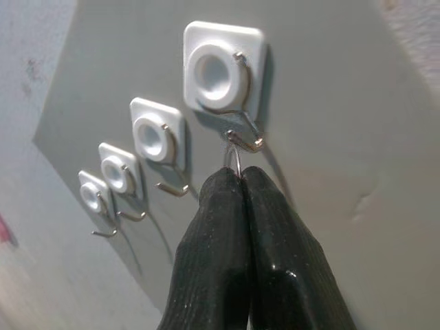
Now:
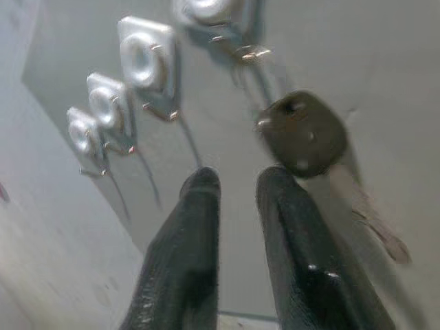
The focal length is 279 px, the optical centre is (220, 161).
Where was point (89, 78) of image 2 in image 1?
[100, 145]
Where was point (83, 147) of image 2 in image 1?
[95, 207]
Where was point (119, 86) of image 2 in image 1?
[131, 157]
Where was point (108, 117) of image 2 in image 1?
[120, 183]
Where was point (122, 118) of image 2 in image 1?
[134, 184]
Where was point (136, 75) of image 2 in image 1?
[147, 150]
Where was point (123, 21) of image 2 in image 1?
[136, 102]
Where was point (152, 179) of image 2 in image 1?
[165, 240]
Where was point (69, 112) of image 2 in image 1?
[80, 174]
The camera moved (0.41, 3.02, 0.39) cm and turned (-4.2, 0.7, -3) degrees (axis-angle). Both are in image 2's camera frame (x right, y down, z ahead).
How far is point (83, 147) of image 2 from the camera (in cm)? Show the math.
Match in image 1: (95, 207)
Lens distortion: small
With the camera's turn undone = (95, 207) rotated by (4.2, -0.7, 3) degrees = (90, 180)
Parallax in y = 180 - 147 = 33 px
Pixels from centre = 180 - 161 = 19 px
Depth = (focal length × move down - pixels from centre × move ahead) / parallax = (279 × 3.02 - 19 × 0.39) / 33 = (842.58 - 7.41) / 33 = 835.17 / 33 = 25.3 cm
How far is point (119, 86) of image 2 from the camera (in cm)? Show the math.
Match in image 1: (131, 157)
Lens distortion: small
With the camera's turn undone = (131, 157) rotated by (4.2, -0.7, 3) degrees = (128, 132)
Parallax in y = 132 - 86 = 46 px
Pixels from centre = 132 - 161 = -29 px
Depth = (focal length × move down - pixels from centre × move ahead) / parallax = (279 × 3.02 - (-29) × 0.39) / 46 = (842.58 - (-11.31)) / 46 = 853.89 / 46 = 18.6 cm
